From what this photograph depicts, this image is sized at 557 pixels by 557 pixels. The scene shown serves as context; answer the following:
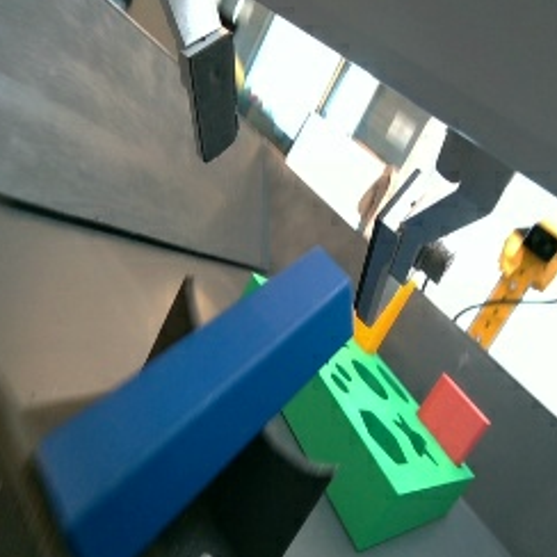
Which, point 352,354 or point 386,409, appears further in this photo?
point 352,354

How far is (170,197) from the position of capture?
0.450 metres

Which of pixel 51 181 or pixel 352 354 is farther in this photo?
pixel 352 354

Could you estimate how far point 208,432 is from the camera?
14.2cm

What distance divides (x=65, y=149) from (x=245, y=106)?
2103 millimetres

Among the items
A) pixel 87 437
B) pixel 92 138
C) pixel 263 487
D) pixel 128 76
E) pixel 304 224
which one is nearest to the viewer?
pixel 87 437

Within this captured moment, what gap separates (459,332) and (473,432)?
17.5cm

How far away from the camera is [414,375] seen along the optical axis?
1.835 feet

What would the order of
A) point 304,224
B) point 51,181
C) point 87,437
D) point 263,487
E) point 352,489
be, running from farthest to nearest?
point 304,224 → point 51,181 → point 352,489 → point 263,487 → point 87,437

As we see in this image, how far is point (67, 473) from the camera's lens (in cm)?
11.6

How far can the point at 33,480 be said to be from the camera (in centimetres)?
11.8

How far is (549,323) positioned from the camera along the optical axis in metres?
1.392

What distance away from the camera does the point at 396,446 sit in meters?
0.336

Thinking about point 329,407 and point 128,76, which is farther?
point 128,76

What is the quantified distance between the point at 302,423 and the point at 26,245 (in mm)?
253

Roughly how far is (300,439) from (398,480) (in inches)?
3.47

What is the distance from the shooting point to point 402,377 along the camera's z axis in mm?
565

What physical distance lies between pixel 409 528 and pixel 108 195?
38.9 cm

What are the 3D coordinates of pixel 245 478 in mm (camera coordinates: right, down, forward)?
(-18, 80, 189)

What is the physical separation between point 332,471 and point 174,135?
0.405 m

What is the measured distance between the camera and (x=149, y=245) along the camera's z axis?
41.1cm

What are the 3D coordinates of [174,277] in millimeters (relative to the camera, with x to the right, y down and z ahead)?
(-117, -1, 399)

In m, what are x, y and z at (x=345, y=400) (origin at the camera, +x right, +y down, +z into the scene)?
(0.060, 0.082, 0.320)
